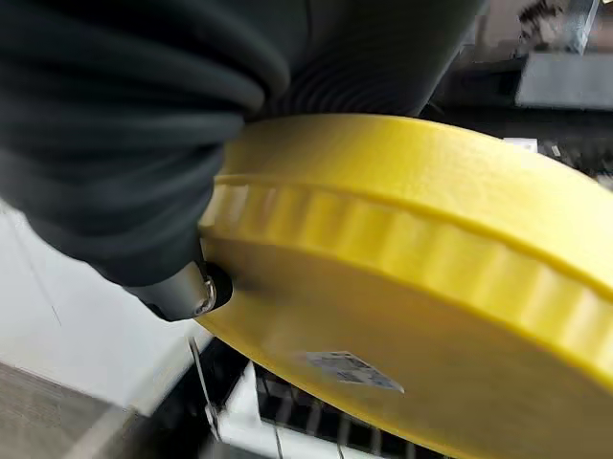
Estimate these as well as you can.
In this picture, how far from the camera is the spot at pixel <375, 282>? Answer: 7.1 centimeters
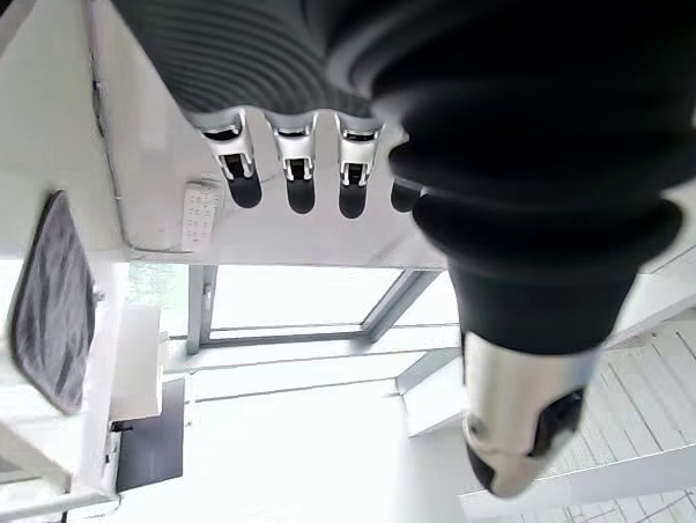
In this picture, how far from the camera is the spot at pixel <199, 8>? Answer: 6.2 centimeters
